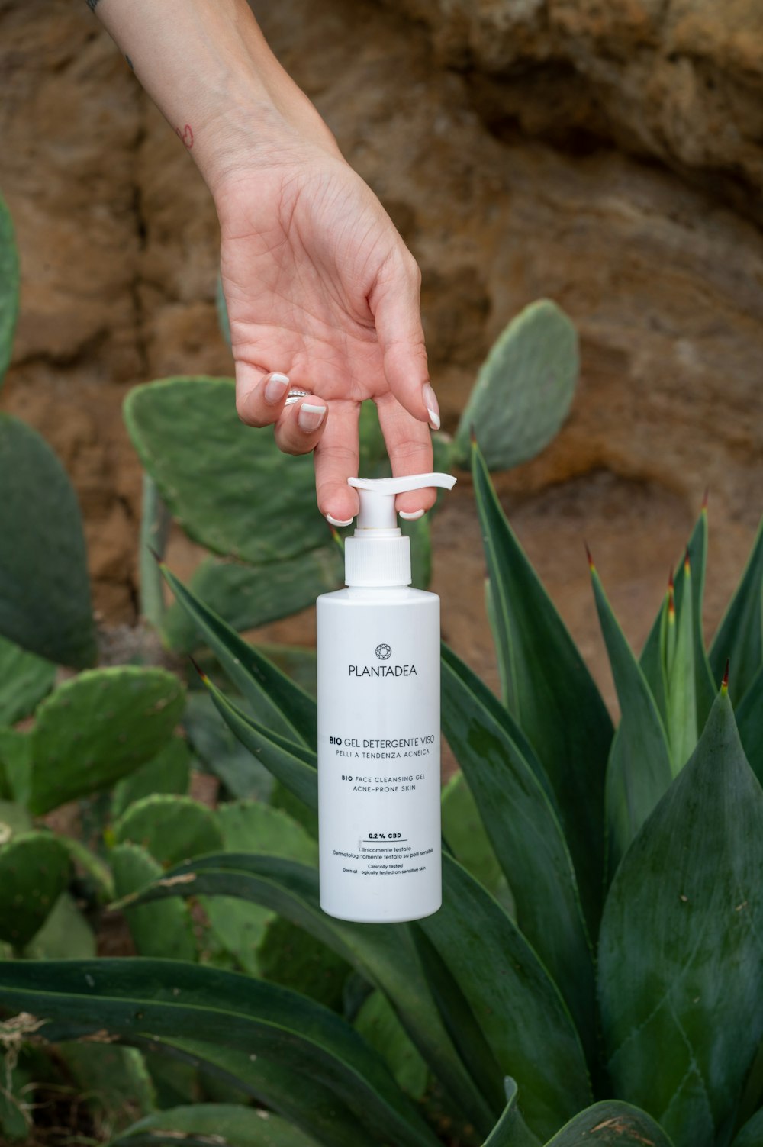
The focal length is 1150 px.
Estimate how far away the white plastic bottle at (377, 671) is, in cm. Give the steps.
Opposite edges: (389, 478), (375, 922)
Actual size ≈ 23.1 cm
Size in pixels = √((389 − 375)² + (922 − 478)²) = 444 px
Depth = focal length × actual size / size in pixels = 1150 × 23.1 / 444 = 59.8 cm
